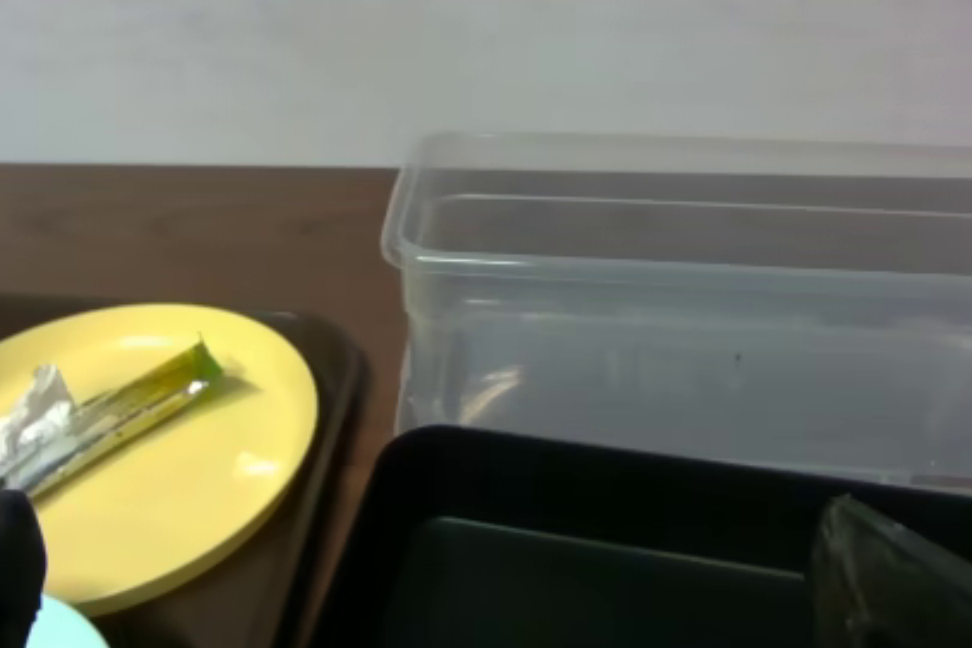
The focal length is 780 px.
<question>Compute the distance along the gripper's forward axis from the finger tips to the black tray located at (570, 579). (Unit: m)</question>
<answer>approximately 0.142 m</answer>
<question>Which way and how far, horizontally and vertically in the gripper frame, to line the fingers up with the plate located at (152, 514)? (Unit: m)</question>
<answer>0.106 m to the left, 0.144 m down</answer>
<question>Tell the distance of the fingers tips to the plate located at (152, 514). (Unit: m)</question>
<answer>approximately 0.247 m</answer>
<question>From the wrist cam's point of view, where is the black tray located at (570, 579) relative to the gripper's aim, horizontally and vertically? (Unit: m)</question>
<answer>0.056 m to the right, 0.147 m down</answer>
